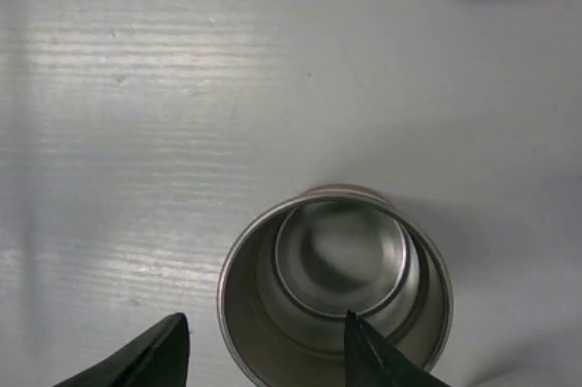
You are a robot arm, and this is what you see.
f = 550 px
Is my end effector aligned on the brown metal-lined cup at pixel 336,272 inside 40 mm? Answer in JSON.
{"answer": false}
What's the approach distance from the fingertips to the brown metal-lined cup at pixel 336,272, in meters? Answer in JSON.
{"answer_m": 0.084}
